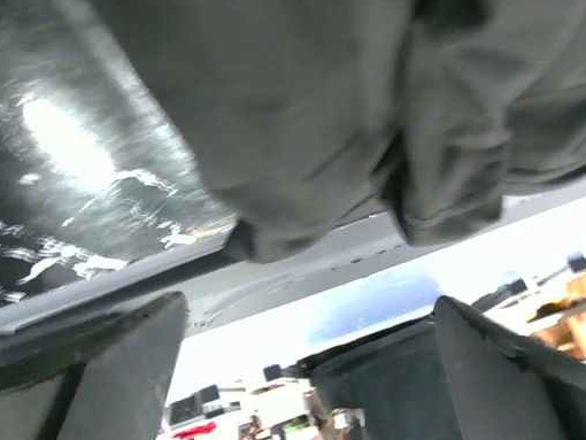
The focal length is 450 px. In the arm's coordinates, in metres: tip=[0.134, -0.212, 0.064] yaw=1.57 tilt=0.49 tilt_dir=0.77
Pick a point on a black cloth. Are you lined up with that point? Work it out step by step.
Black cloth: at (434, 89)
Spot straight below the gripper: (286, 232)
Offset right in the image ~ 0.052 m
Offset up in the image ~ 0.040 m
Image right, in the arm's axes = (cos(yaw), sin(yaw)) = (cos(1.57), sin(1.57)) = (0.001, 1.000)
Image up, in the arm's axes = (-sin(yaw), cos(yaw)) = (-1.000, 0.001)
Move = offset right * image right + offset up * image up = 0.052 * (0.001, 1.000) + 0.040 * (-1.000, 0.001) = (-0.040, 0.052) m
Target = tip + move = (0.134, -0.212) + (-0.040, 0.052) = (0.094, -0.160) m
Length of the move = sqrt((-0.040)**2 + 0.052**2) = 0.066 m
Lined up (within 0.02 m)? 0.066 >= 0.02, so no
